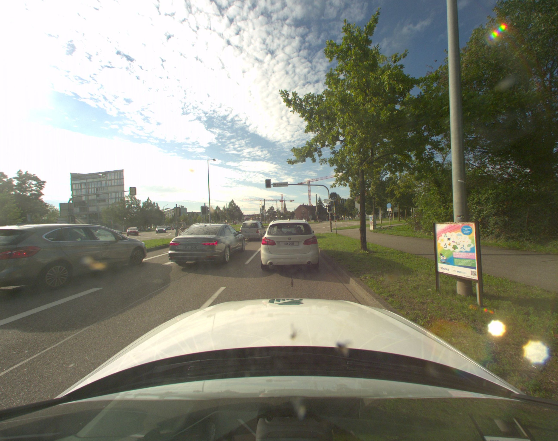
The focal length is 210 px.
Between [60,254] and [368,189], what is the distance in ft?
115

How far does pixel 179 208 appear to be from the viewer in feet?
72.5

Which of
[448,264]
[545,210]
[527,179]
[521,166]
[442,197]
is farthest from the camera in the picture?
[442,197]

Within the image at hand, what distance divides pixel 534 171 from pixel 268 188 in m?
19.2

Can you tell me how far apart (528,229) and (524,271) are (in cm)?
389

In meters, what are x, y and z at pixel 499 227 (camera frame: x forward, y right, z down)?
(7.88, 8.19, 0.29)

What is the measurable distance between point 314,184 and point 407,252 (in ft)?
56.5

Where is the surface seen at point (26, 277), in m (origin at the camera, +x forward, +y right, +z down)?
(4.47, -5.49, 1.22)

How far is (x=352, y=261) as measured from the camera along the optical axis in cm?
641

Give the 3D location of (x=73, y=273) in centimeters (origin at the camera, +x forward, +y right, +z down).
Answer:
(536, -537, 136)

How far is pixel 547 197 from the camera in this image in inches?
261

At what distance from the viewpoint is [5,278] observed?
4.24 meters

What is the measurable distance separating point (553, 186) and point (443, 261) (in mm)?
7025

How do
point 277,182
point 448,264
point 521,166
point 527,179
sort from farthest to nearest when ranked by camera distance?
1. point 277,182
2. point 521,166
3. point 527,179
4. point 448,264

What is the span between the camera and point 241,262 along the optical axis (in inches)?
302

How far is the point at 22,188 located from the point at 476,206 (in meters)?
81.1

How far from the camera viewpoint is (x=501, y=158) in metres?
7.73

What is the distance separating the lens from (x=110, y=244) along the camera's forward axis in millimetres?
6423

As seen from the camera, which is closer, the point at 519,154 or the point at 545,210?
the point at 545,210

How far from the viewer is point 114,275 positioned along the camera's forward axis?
6057 mm

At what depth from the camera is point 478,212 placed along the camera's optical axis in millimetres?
8824

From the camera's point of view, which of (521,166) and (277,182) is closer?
(521,166)

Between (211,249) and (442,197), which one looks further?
(442,197)
